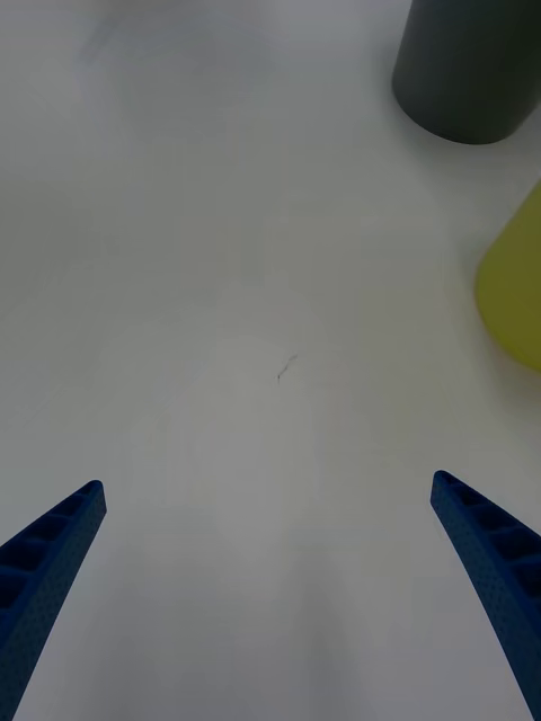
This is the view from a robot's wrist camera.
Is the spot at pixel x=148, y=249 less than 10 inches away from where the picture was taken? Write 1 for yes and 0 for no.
0
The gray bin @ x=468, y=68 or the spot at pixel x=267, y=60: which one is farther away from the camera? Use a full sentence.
Of the gray bin @ x=468, y=68 and the spot at pixel x=267, y=60, the camera is farther from the spot at pixel x=267, y=60.
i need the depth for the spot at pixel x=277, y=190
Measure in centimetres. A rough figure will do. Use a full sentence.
The distance between the lens and the spot at pixel x=277, y=190 is 43 centimetres.
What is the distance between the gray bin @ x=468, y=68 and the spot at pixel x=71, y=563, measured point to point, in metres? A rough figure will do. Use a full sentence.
The spot at pixel x=71, y=563 lies at a distance from the gray bin @ x=468, y=68 of about 0.51 metres.
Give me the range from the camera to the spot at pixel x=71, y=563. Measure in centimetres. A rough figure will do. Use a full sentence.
The estimated depth of the spot at pixel x=71, y=563 from the camera is 12 centimetres.
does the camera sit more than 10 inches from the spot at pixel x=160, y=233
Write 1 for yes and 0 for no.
1
